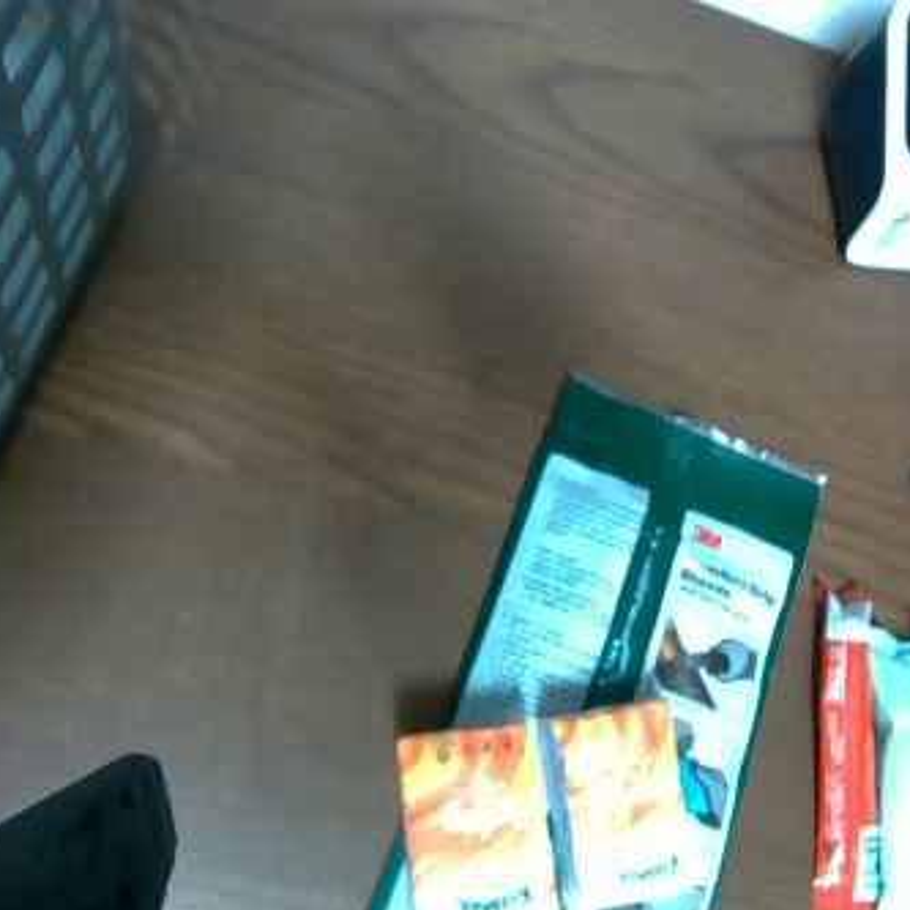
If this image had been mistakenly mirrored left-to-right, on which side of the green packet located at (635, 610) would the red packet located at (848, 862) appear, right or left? left
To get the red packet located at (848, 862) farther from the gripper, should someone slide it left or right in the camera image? right
